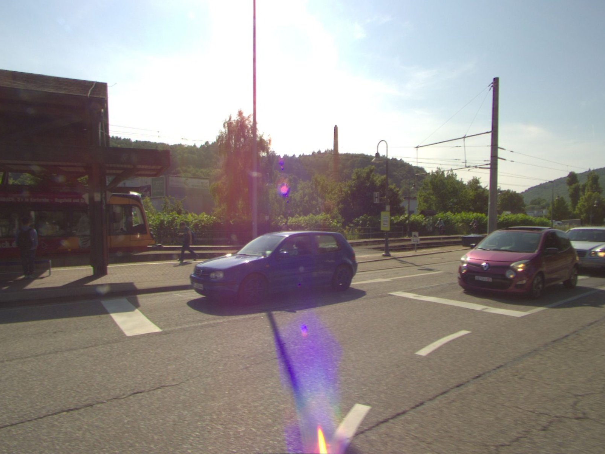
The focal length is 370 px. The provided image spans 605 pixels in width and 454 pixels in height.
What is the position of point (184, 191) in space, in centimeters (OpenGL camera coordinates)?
(-1963, 568, -6110)

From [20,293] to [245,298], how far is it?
211 inches

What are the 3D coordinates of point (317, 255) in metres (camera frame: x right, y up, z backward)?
(0.34, -0.64, -8.45)

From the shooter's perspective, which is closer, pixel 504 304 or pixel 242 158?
pixel 504 304

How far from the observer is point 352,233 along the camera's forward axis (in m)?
35.9

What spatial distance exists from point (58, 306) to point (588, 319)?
9725mm

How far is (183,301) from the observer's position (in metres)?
7.78

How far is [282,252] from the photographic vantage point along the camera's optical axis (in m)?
7.92

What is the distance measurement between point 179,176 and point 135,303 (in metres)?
56.1

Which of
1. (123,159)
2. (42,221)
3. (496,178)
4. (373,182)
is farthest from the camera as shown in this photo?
(373,182)

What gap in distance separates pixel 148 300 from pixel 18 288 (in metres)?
3.64

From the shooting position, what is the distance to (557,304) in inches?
298

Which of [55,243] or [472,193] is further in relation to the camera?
[472,193]

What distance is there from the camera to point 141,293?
8.62 metres

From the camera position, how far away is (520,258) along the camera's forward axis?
8.11 m

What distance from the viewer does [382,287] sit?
9592 mm

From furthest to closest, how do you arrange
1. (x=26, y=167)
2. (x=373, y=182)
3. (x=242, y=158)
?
(x=373, y=182)
(x=242, y=158)
(x=26, y=167)

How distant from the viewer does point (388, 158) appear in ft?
58.3

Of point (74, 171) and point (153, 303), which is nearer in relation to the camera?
point (153, 303)

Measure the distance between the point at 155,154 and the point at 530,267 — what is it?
9.64 m

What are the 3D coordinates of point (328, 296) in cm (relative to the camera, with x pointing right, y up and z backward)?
(59, -152, -843)

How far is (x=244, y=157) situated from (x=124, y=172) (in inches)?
983

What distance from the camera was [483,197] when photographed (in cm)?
6617
